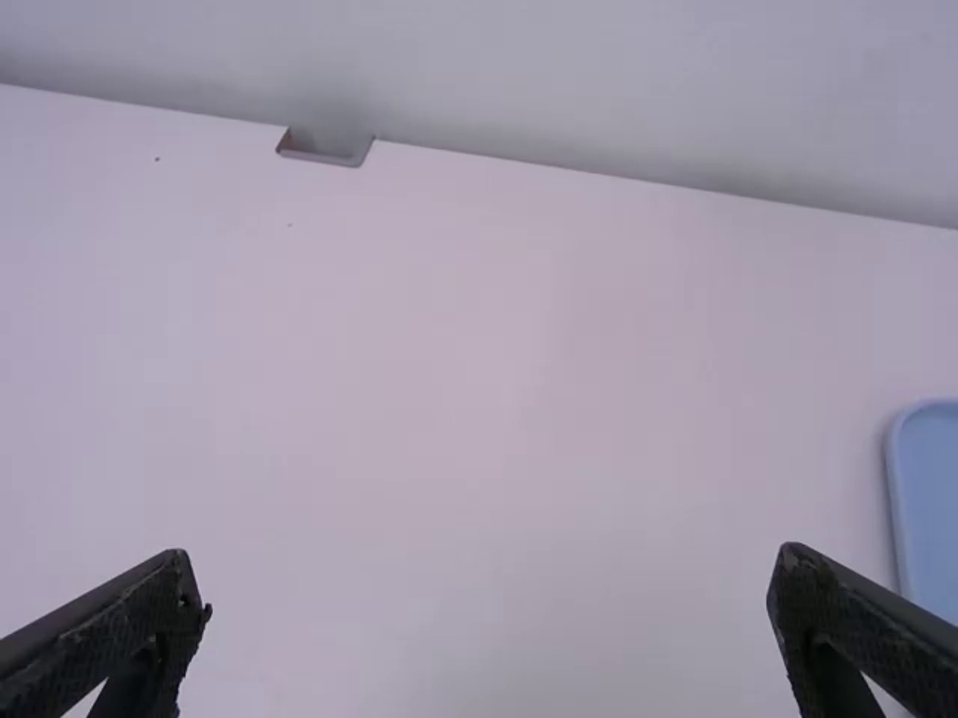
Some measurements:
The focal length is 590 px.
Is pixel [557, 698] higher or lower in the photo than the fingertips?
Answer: lower
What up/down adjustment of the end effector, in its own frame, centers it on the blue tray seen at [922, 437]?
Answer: down by 8.7 cm
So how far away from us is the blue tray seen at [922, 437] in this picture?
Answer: 29.2 cm
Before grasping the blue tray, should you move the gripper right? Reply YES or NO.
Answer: YES
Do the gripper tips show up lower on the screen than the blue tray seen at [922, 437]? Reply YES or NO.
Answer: YES
